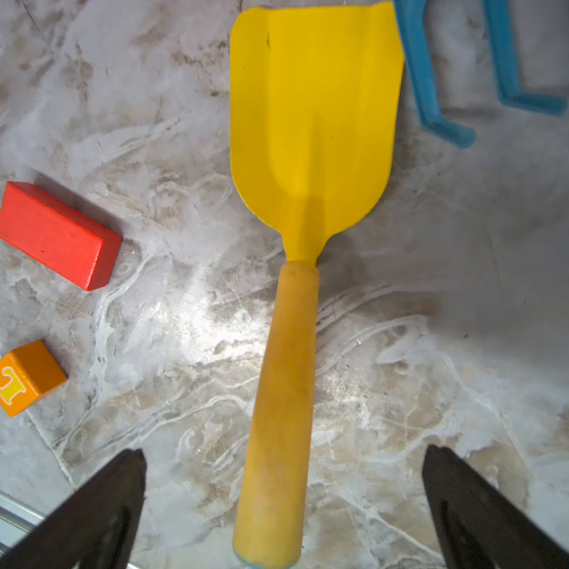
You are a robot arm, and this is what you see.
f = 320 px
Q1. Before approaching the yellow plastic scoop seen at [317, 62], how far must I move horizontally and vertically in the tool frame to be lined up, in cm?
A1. Go 1.1 centimetres right and 10.5 centimetres up.

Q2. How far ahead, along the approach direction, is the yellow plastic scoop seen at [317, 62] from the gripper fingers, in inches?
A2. About 3.8 inches, forward only.

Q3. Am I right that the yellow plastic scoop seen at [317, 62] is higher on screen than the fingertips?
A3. Yes.

